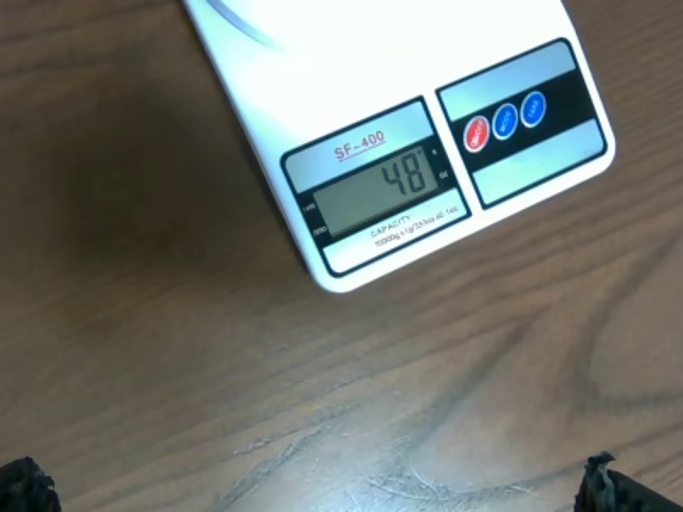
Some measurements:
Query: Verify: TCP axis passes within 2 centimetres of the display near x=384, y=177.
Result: No.
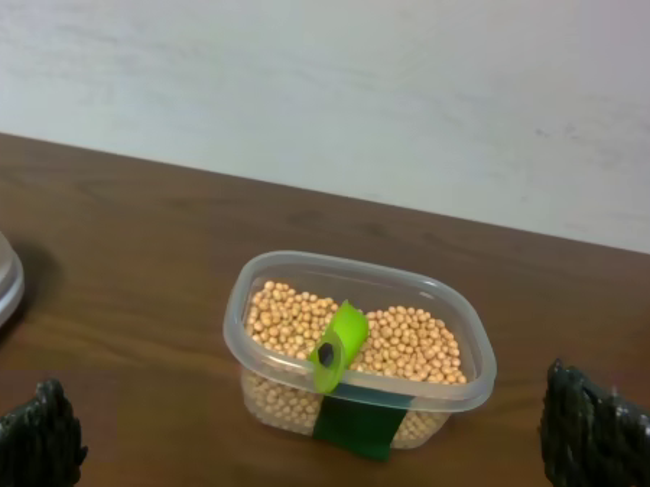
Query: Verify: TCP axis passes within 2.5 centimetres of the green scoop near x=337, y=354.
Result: No.
